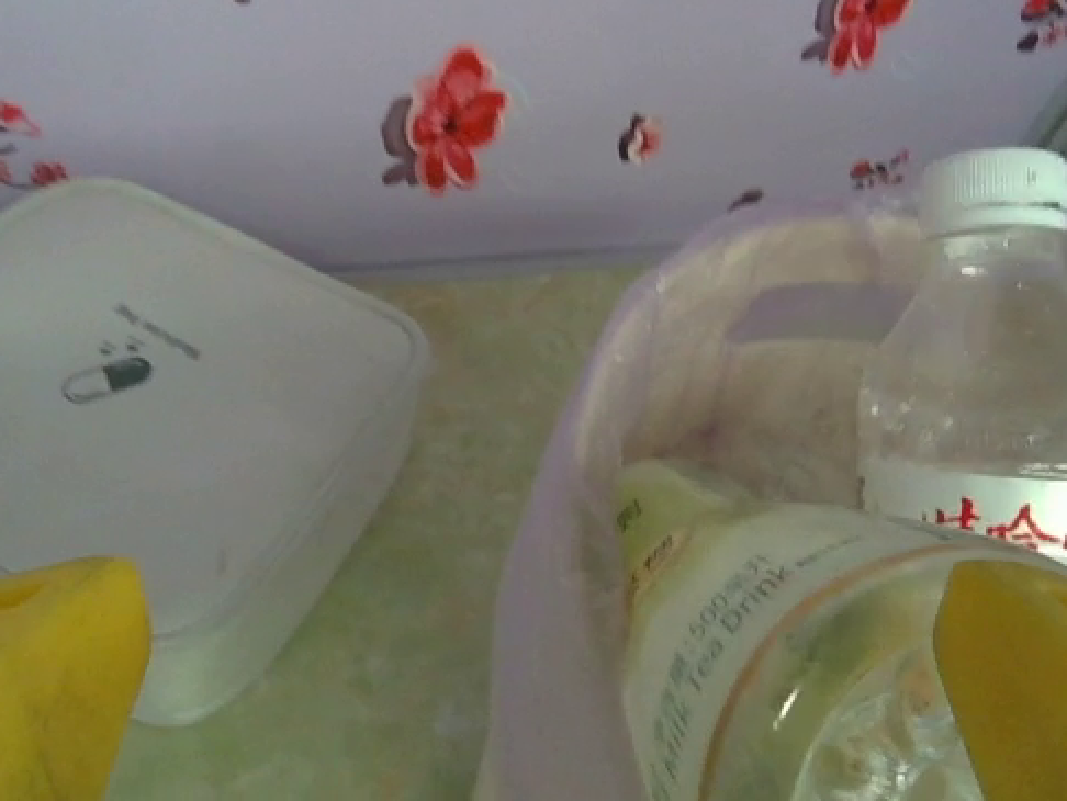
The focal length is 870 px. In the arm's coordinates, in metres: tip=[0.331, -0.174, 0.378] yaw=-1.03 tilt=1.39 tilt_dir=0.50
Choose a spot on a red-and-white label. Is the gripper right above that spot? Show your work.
Red-and-white label: pixel (1026, 516)
Spot straight below the gripper: below the image
Error right in the image ≈ 0.127 m
Error up in the image ≈ 0.064 m
Image right, in the arm's axes = (cos(yaw), sin(yaw)) = (cos(-1.03), sin(-1.03)) = (0.515, -0.857)
Image up, in the arm's axes = (-sin(yaw), cos(yaw)) = (0.857, 0.515)
Move = error right × image right + error up × image up = 0.127 × (0.515, -0.857) + 0.064 × (0.857, 0.515) = (0.120, -0.076) m
New position = tip + move = (0.331, -0.174) + (0.120, -0.076) = (0.451, -0.250) m
Length of the move = √(0.120² + (-0.076)²) = 0.142 m
Lined up (within 0.02 m)? 0.142 ≥ 0.02, so no
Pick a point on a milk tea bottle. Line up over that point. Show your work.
Milk tea bottle: pixel (817, 655)
Spot straight below the gripper: below the image
Error right in the image ≈ 0.050 m
Error up in the image ≈ 0.009 m
Image right, in the arm's axes = (cos(yaw), sin(yaw)) = (cos(-1.03), sin(-1.03)) = (0.515, -0.857)
Image up, in the arm's axes = (-sin(yaw), cos(yaw)) = (0.857, 0.515)
Move = error right × image right + error up × image up = 0.050 × (0.515, -0.857) + 0.009 × (0.857, 0.515) = (0.033, -0.038) m
New position = tip + move = (0.331, -0.174) + (0.033, -0.038) = (0.364, -0.212) m
Length of the move = √(0.033² + (-0.038)²) = 0.050 m
Lined up before moving (within 0.02 m)? 0.050 ≥ 0.02, so no
